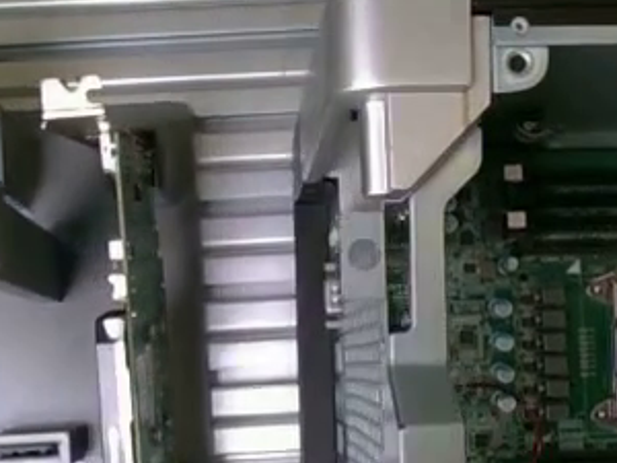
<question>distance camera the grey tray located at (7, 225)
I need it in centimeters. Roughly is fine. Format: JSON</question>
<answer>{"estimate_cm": 25}</answer>
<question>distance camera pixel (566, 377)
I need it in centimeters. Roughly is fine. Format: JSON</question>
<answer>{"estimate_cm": 36}</answer>
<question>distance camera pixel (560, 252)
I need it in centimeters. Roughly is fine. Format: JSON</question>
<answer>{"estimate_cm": 37}</answer>
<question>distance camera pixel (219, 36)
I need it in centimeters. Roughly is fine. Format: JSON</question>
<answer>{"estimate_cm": 40}</answer>
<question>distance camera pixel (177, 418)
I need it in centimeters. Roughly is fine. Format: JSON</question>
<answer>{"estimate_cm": 35}</answer>
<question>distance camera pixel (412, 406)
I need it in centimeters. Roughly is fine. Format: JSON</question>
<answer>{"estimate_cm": 21}</answer>
